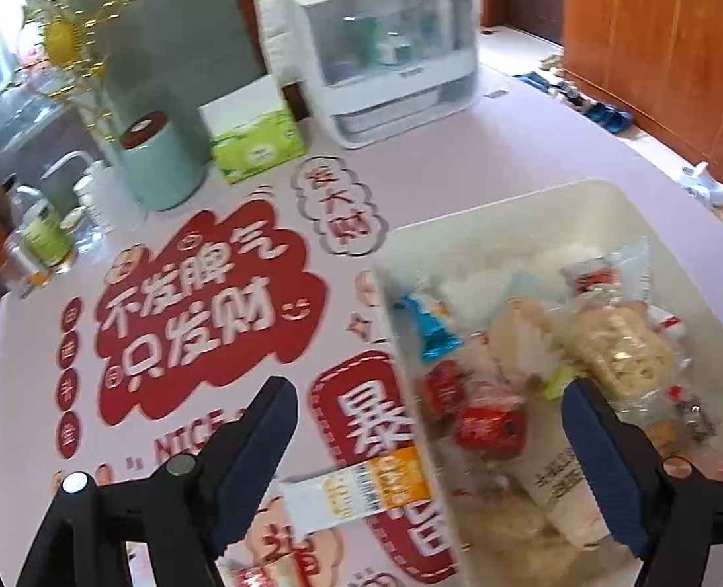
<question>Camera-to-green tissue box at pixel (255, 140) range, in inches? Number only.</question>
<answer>21.4</answer>
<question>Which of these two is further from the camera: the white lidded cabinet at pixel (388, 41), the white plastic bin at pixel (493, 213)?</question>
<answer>white lidded cabinet</answer>
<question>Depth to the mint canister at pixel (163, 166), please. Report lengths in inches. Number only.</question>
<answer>21.1</answer>
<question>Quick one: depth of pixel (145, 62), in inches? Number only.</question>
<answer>20.0</answer>
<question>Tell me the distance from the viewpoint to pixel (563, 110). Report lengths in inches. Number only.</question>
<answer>21.1</answer>
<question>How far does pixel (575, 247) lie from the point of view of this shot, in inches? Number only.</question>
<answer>14.9</answer>
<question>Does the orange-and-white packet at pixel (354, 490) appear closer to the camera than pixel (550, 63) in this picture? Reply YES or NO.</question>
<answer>YES</answer>
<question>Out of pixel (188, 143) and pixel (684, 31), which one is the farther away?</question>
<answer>pixel (684, 31)</answer>
